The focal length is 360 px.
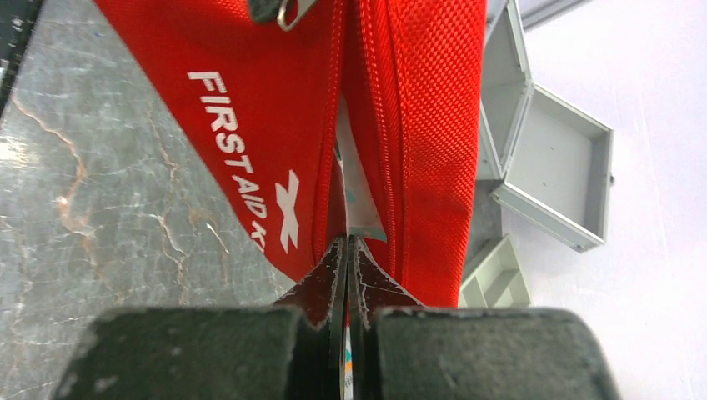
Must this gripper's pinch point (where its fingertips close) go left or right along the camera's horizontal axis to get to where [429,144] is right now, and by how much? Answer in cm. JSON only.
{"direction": "right", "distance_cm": 2.3}

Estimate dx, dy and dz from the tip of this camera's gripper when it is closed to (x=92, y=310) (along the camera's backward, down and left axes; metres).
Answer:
(-0.108, 0.062, 0.186)

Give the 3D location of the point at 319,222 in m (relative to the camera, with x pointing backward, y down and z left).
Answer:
(-0.122, 0.007, 0.011)

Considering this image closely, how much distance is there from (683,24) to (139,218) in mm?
821

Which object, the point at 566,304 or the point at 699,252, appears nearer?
the point at 699,252

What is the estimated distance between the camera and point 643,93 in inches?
23.57

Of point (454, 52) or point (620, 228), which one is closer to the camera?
point (454, 52)

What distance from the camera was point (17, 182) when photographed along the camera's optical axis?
0.795 ft

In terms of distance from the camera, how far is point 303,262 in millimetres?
146

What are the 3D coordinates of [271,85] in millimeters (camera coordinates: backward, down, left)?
(-114, -37, 26)

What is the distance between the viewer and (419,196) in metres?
0.11

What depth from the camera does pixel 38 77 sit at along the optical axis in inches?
10.19

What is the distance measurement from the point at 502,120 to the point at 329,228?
0.51 metres

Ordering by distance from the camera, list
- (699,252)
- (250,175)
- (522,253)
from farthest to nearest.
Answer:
(522,253) > (699,252) > (250,175)

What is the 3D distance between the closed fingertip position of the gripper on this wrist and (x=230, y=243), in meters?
0.22

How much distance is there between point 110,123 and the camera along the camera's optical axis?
0.28 metres

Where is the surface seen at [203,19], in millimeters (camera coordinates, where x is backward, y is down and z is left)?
(-108, -55, 45)

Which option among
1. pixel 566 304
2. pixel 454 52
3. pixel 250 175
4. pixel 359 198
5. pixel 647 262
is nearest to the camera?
pixel 454 52

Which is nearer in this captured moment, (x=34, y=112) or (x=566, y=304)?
(x=34, y=112)

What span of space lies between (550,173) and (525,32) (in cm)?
40.0

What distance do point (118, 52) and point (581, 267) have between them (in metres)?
0.70

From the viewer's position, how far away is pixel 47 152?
0.836ft

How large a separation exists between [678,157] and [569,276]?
244mm

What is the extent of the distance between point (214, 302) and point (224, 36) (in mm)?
261

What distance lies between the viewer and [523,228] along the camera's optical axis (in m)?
0.69

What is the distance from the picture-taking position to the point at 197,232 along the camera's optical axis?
0.32 metres

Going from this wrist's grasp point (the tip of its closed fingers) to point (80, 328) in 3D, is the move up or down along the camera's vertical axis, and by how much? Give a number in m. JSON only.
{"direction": "down", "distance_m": 0.073}
